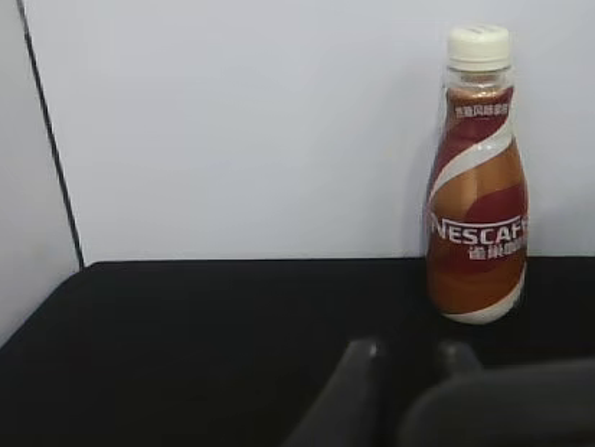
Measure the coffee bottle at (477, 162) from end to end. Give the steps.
Real span ≈ 15.8 cm
Opposite edges: (477, 28), (477, 323)
Span in the image = 323 - 28 = 295 px
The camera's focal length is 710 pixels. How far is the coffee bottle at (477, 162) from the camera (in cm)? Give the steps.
Depth = focal length · real span / span in the image = 710 · 15.8 / 295 = 38.0 cm
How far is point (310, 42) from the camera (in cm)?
41.5
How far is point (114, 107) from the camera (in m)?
0.437
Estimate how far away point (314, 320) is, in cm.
40.3
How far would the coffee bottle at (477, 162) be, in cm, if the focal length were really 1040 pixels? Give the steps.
Depth = focal length · real span / span in the image = 1040 · 15.8 / 295 = 55.7 cm
